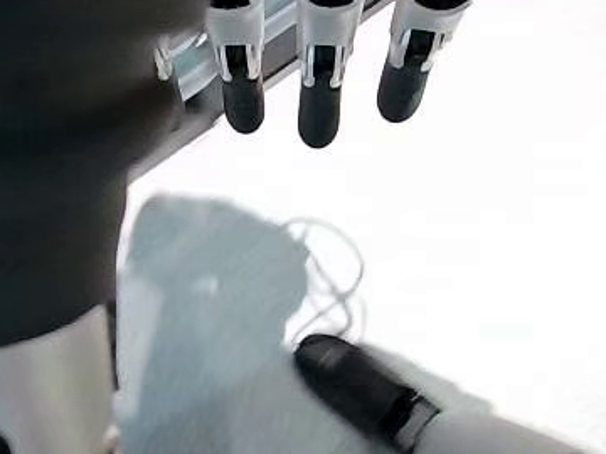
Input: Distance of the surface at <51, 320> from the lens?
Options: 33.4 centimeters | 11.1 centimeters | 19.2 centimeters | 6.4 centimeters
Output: 6.4 centimeters
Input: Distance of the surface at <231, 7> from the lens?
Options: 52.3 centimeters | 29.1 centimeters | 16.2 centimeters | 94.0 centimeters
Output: 16.2 centimeters
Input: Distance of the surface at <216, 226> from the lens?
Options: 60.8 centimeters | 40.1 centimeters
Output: 60.8 centimeters
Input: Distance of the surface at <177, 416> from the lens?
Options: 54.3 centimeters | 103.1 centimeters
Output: 54.3 centimeters
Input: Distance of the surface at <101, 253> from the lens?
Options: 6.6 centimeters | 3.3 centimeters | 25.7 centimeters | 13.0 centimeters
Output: 6.6 centimeters
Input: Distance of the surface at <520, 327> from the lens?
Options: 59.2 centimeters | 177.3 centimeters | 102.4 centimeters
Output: 59.2 centimeters
